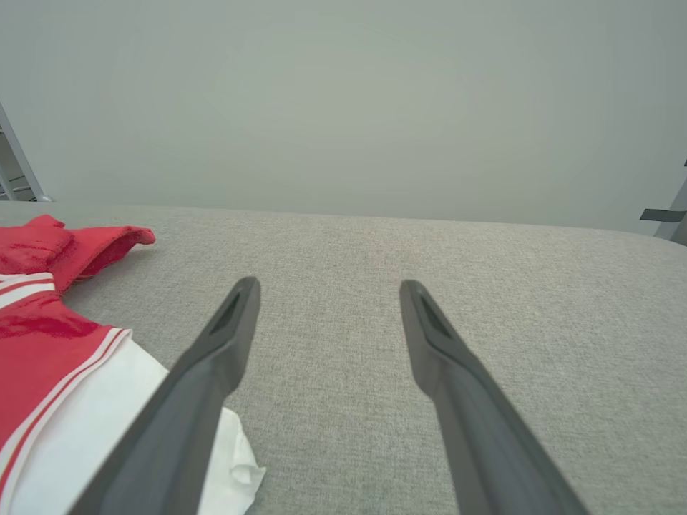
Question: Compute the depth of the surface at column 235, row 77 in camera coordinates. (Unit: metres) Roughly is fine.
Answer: ~0.53 m

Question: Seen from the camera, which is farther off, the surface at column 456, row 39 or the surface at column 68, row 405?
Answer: the surface at column 456, row 39

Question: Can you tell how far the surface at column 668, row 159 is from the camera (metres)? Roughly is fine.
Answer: ~0.53 m

